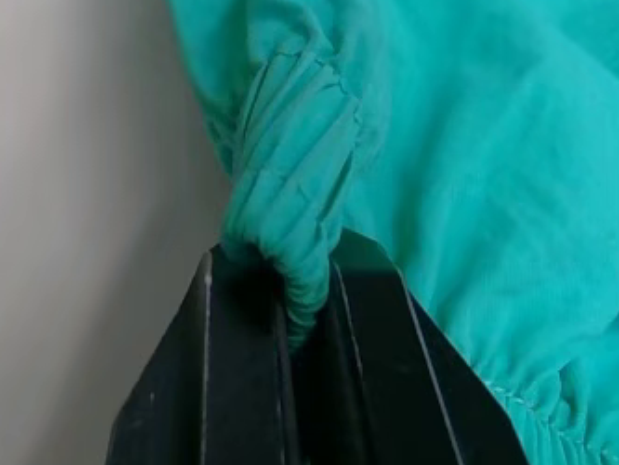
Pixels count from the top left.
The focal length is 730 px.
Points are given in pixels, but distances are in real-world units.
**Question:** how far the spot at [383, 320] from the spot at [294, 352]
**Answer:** A string stretched from the spot at [383, 320] to the spot at [294, 352] would measure 10 mm.

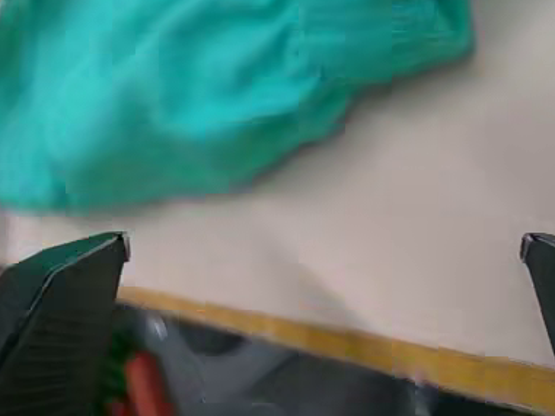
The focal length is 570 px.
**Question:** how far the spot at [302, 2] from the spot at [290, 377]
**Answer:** A string stretched from the spot at [302, 2] to the spot at [290, 377] would measure 309 mm.

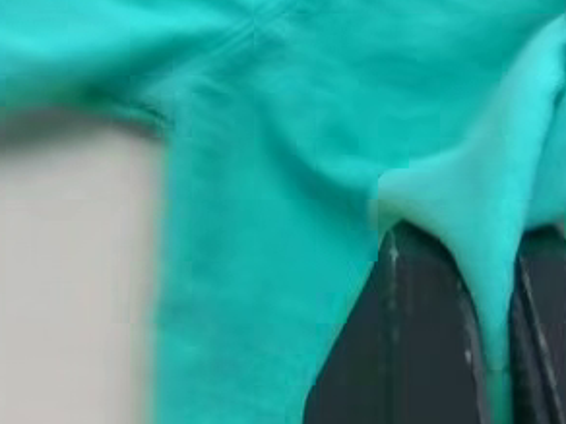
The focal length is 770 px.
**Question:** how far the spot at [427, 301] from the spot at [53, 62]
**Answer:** A string stretched from the spot at [427, 301] to the spot at [53, 62] would measure 161 mm.

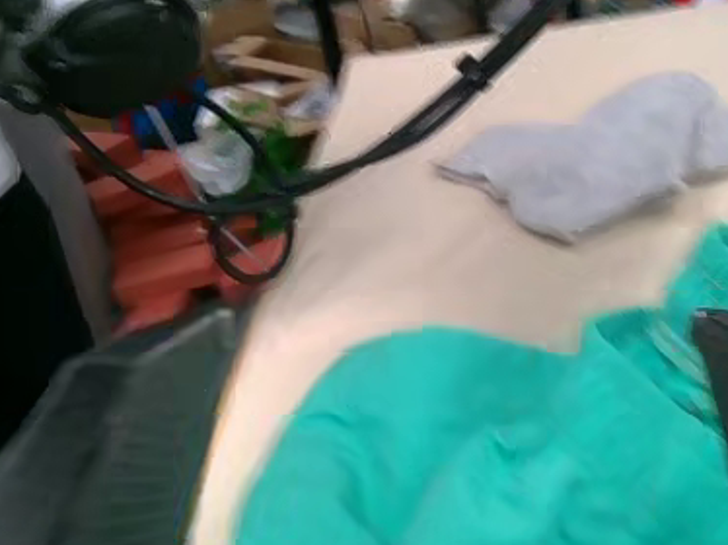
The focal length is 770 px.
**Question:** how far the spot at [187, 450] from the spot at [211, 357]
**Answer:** A string stretched from the spot at [187, 450] to the spot at [211, 357] would measure 14 mm.

